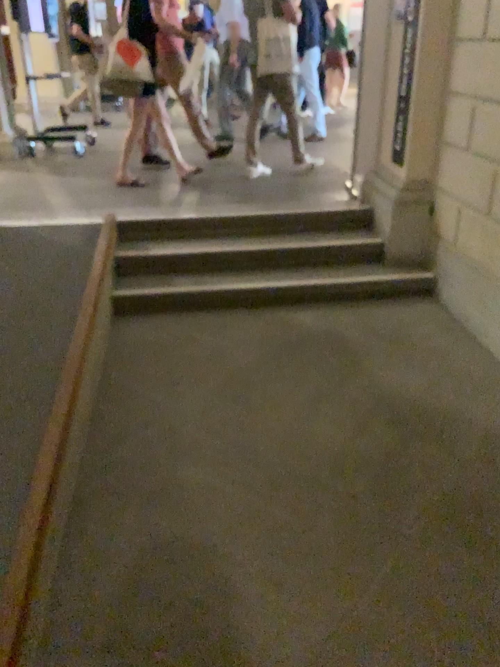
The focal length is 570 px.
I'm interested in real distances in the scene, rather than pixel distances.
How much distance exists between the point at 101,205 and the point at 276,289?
1.57 meters

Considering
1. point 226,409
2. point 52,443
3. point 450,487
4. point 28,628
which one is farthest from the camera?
point 226,409

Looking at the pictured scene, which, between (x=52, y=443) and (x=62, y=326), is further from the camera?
(x=62, y=326)

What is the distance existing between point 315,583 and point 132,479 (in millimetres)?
805

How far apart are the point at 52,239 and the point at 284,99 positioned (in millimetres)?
2402

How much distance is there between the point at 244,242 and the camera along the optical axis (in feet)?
12.9

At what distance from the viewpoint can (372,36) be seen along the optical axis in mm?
3744

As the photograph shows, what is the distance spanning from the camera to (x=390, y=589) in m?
1.74

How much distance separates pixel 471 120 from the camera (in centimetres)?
304

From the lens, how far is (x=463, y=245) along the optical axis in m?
3.24

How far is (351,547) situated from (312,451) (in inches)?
19.7

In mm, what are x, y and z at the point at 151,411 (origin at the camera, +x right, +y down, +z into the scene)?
(-446, 389, 2574)

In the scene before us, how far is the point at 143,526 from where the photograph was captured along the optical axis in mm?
1963

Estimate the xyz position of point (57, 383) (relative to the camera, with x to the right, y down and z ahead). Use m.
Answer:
(-0.76, 0.23, 2.25)

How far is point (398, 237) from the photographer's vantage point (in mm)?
3742

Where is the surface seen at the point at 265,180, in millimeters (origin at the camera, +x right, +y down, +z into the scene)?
(144, -1267, 4891)

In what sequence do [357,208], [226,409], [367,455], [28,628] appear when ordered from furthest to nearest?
1. [357,208]
2. [226,409]
3. [367,455]
4. [28,628]

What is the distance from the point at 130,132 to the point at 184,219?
1.17m

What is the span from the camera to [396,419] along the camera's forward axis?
2502mm

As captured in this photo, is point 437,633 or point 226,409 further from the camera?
point 226,409

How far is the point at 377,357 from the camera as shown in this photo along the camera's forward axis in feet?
9.87

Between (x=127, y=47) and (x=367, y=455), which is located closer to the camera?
(x=367, y=455)

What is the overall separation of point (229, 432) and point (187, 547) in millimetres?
630
